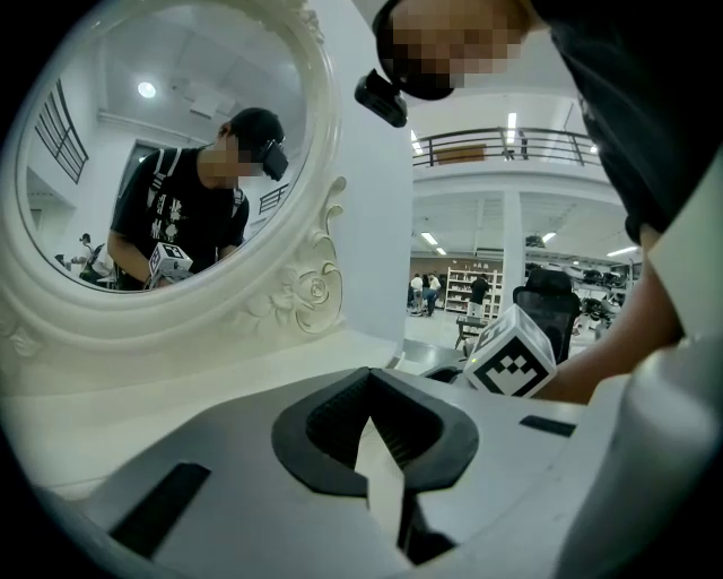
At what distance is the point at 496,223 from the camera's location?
2.94 metres

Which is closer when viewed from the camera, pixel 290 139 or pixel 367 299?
pixel 290 139

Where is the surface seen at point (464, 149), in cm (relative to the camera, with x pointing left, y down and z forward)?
(-169.7, -235.9, 214.5)

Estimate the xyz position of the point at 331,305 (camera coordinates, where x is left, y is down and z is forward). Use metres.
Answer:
(0.063, 0.032, 0.321)

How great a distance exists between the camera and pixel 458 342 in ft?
8.80

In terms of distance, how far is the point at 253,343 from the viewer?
205 millimetres

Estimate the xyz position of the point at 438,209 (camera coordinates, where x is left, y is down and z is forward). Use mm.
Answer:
(-1455, -1555, 2993)

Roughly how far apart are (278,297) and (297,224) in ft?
0.37

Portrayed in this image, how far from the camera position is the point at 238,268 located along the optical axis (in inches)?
6.86

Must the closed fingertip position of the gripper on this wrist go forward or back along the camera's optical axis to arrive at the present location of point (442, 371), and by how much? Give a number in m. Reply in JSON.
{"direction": "forward", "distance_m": 0.105}

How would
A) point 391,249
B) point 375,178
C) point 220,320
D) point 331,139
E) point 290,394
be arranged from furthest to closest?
point 391,249 > point 375,178 > point 331,139 > point 220,320 > point 290,394

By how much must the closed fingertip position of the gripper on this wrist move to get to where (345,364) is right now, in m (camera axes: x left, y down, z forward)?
(0.036, 0.055, 0.122)

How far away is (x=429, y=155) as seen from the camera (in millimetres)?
2411

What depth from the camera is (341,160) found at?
1.007 feet

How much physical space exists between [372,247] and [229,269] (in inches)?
14.25

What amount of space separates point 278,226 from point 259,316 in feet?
0.41

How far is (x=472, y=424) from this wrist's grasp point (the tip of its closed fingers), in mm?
72

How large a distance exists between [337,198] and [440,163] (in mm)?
3211

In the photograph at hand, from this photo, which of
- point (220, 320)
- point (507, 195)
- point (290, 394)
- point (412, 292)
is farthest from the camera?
point (412, 292)

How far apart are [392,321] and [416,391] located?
2.040ft

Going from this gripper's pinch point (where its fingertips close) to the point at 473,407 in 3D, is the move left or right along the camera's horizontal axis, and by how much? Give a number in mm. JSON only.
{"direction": "right", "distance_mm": 37}

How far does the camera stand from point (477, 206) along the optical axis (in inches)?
98.69

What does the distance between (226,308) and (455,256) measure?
17.304ft

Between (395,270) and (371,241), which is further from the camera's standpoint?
(395,270)

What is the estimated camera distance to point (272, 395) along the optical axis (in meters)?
0.07

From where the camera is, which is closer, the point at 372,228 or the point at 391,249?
the point at 372,228

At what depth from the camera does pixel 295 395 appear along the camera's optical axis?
2.70 inches
